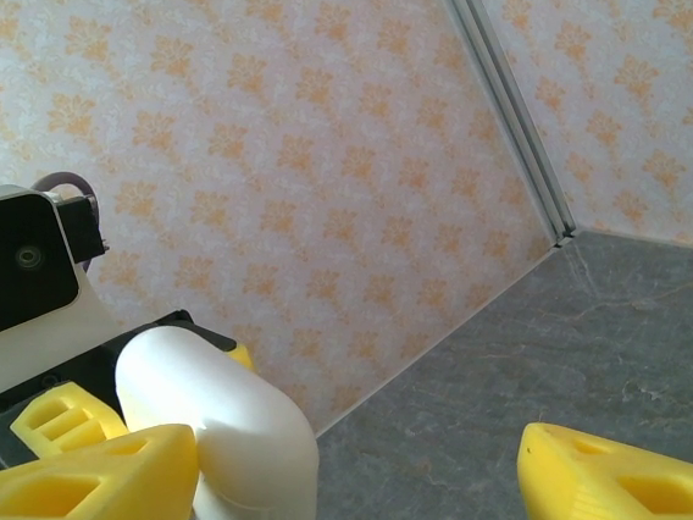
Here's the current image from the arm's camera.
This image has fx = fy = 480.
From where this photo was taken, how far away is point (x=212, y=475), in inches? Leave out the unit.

3.7

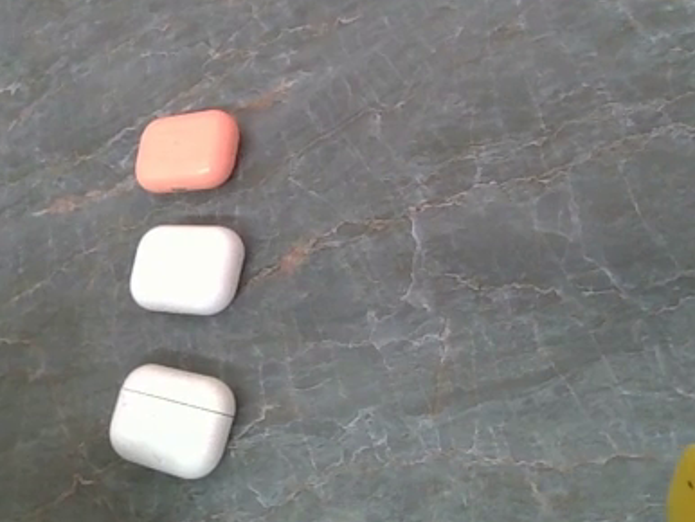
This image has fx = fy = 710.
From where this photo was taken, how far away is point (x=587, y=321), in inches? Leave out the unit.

11.2

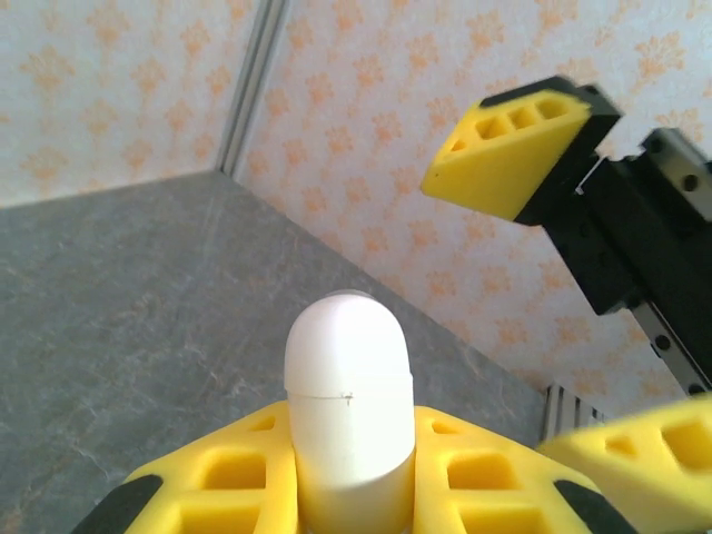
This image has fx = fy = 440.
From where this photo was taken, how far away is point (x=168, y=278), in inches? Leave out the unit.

21.6

